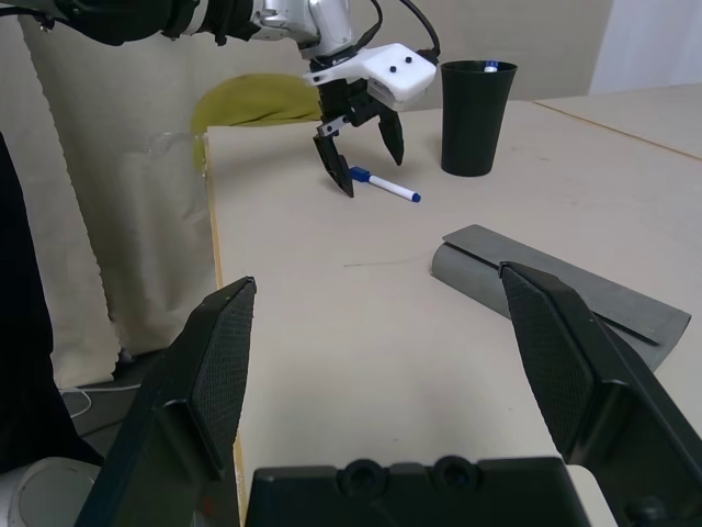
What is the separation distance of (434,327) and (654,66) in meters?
1.409

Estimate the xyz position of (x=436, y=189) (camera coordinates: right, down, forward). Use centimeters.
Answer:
(10.1, -8.5, 48.7)

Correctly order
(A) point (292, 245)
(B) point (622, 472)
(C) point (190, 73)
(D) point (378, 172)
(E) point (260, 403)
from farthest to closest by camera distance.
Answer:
(C) point (190, 73)
(D) point (378, 172)
(A) point (292, 245)
(E) point (260, 403)
(B) point (622, 472)

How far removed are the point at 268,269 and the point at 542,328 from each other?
28.2cm

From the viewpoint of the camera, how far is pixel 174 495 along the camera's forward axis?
80 millimetres

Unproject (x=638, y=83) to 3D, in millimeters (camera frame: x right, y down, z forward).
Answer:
(881, -546, 1291)

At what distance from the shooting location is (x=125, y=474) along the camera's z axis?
2.64 inches

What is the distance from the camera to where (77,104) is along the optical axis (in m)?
0.900

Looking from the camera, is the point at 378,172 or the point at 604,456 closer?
the point at 604,456

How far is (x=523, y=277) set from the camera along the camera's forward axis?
0.114m

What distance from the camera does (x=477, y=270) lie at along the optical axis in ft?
1.020

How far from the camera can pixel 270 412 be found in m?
0.241

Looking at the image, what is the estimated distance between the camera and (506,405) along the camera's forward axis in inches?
9.47

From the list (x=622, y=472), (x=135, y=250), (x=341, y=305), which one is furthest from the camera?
(x=135, y=250)

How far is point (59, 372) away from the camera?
117.6cm

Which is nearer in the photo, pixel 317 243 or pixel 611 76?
pixel 317 243

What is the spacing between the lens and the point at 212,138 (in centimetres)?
65.7

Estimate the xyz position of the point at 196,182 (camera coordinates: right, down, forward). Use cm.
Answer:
(-37.1, -20.4, 106.9)

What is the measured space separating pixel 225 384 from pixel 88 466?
0.359 m

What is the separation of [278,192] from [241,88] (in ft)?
1.803

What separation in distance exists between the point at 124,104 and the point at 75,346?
0.659 meters

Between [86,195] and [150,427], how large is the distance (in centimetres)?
111.4

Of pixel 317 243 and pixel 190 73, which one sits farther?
pixel 190 73
